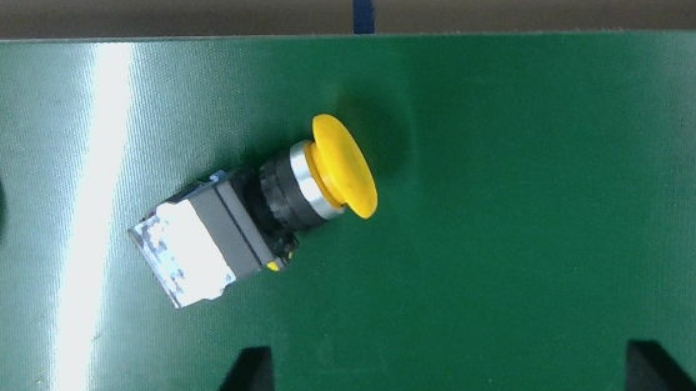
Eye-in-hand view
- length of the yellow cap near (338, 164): 38 millimeters
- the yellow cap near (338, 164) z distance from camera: 192 millimeters
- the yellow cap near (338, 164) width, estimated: 17 millimeters
